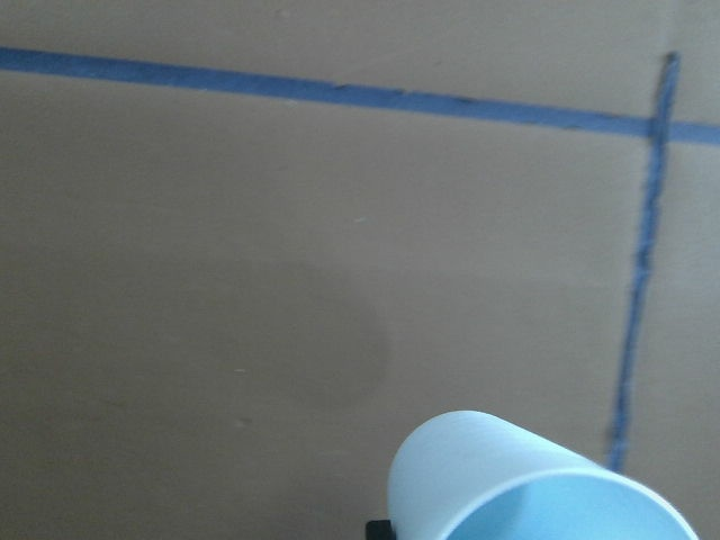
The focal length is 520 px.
The distance between the lens and the point at (223, 135) is 247 millimeters.
The distance from the camera to the point at (212, 380) is 255 millimeters.
In camera coordinates, the point at (430, 177) has a depth of 259 millimeters.
In camera coordinates, the point at (314, 314) has a depth of 258 millimeters.
